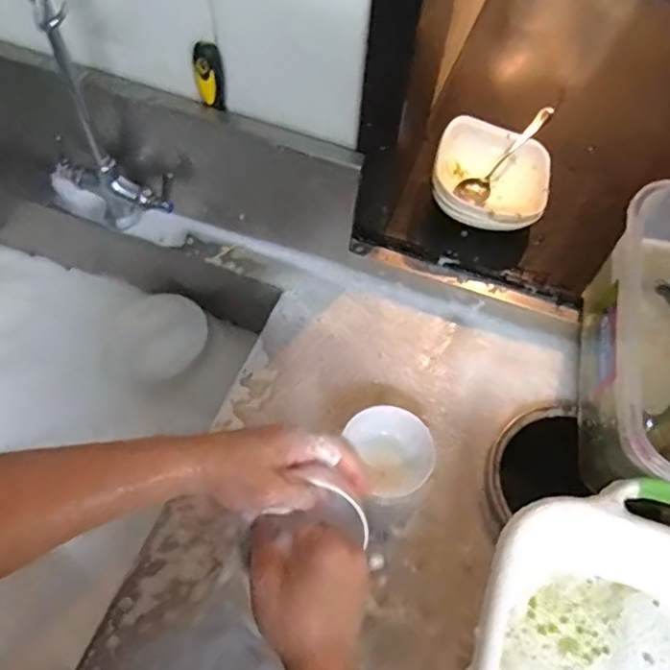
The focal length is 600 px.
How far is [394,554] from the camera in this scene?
2.139 ft

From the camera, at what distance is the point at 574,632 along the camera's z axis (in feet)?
1.886

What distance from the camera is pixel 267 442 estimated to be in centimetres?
48.5

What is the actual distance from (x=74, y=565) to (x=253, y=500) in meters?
0.449

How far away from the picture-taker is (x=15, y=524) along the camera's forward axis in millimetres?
406

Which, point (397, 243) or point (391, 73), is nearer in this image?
point (391, 73)

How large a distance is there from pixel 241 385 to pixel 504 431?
1.087ft

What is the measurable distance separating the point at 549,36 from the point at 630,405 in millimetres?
1175

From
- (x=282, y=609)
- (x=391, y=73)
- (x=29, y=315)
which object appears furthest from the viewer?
(x=29, y=315)

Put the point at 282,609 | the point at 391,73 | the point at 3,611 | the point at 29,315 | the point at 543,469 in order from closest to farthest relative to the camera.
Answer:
the point at 282,609 → the point at 391,73 → the point at 3,611 → the point at 543,469 → the point at 29,315

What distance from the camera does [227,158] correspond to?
796 millimetres

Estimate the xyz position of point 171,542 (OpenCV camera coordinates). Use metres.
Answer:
(-0.175, 0.222, 0.642)

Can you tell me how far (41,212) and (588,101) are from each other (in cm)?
126.1

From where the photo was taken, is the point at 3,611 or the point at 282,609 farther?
the point at 3,611

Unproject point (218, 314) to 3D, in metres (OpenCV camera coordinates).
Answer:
(-0.196, -0.035, 1.010)

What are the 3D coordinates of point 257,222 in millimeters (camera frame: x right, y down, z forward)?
(-112, -163, 869)

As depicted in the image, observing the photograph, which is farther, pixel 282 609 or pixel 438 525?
pixel 438 525

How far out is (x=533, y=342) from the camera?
0.809 metres

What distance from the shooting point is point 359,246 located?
83.5 centimetres

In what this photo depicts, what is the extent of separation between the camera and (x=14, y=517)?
406 mm

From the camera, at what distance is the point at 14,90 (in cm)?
88.7

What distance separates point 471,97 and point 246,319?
929mm

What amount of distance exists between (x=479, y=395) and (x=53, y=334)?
0.673m
